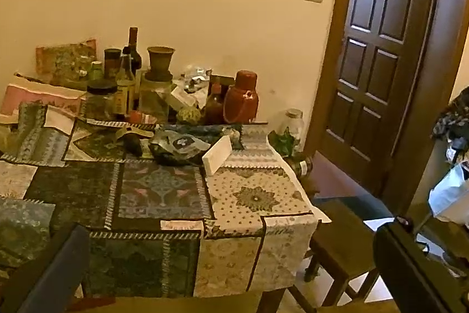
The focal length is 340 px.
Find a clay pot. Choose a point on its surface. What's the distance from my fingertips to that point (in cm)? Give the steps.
Where the fingertips would meet: at (230, 217), depth ≈ 13.1 cm
Clay pot: at (241, 100), depth ≈ 98.4 cm
Ahead = object depth - fingertip depth = 98.4 - 13.1 = 85.3 cm
Right of the fingertips ≈ 3.1 cm
Down from the fingertips ≈ -11.6 cm
Total distance = sqrt(ahead^2 + right^2 + down^2) = sqrt(85.3^2 + 3.1^2 + (-11.6)^2) = 86.1 cm
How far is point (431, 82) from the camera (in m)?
1.66
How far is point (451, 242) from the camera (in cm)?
141.8
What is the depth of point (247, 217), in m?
0.68
